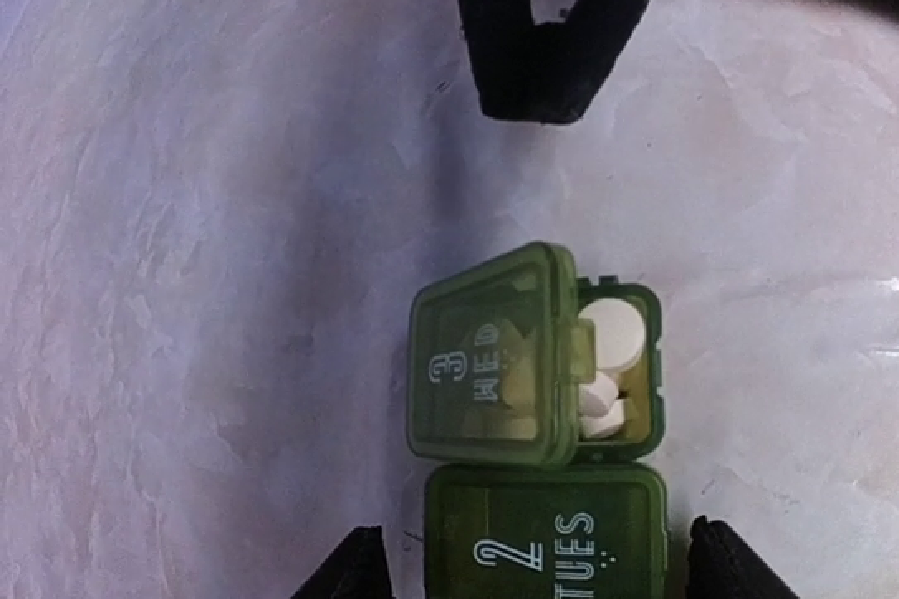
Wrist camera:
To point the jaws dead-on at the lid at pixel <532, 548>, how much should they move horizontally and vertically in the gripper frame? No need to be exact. I'd say 0 cm to the left and 1 cm up.
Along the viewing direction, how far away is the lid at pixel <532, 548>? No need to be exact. Roughly 8 cm.
